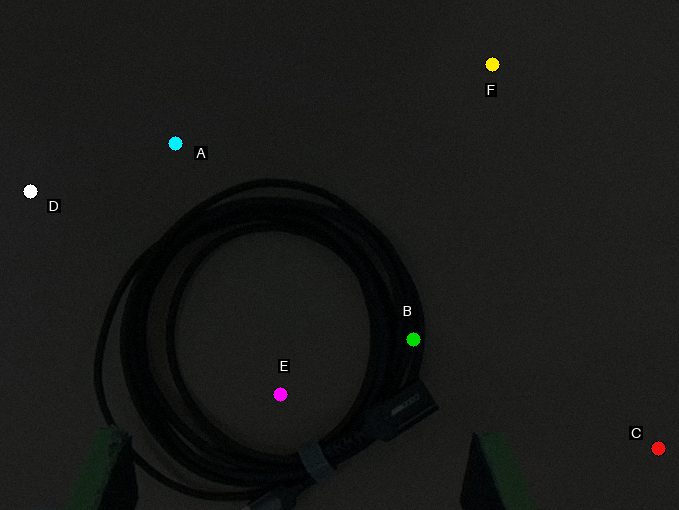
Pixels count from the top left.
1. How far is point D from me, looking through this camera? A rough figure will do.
From the look of it, point D is 31 cm from the camera.
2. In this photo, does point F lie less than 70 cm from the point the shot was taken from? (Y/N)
Y.
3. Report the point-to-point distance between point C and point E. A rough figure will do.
A string stretched from point C to point E would measure 20 cm.
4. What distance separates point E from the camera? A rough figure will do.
The z-distance from the camera to point E is 29 cm.
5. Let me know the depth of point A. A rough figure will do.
The camera depth at point A is 31 cm.
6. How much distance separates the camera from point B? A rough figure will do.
From where the picture was taken, point B is about 28 cm away.
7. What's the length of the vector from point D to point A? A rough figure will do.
Point D and point A sit about 9 cm from each other.
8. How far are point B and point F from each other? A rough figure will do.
As the crow flies, point B to point F is 15 cm.
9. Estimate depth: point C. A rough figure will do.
Along the camera's viewing axis, point C is 27 cm out.
